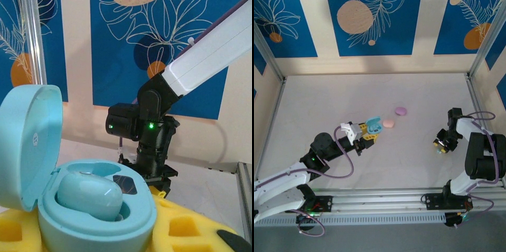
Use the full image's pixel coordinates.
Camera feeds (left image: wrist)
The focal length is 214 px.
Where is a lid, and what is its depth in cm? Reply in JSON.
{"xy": [26, 146], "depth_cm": 7.6}
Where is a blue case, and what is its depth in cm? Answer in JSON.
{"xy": [97, 228], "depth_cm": 5.6}
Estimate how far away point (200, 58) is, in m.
0.317
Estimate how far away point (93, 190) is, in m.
0.066
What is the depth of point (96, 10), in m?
0.681
